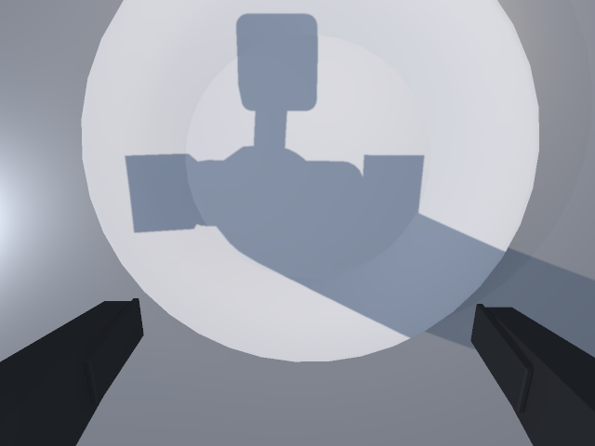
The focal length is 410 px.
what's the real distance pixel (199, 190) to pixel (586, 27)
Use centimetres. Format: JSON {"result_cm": 23.3}
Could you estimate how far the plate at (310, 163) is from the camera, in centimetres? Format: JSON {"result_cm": 24.4}
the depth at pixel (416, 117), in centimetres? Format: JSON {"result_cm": 23.3}
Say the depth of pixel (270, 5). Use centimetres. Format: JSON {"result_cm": 21.2}
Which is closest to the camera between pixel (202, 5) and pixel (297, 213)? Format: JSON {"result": "pixel (202, 5)"}
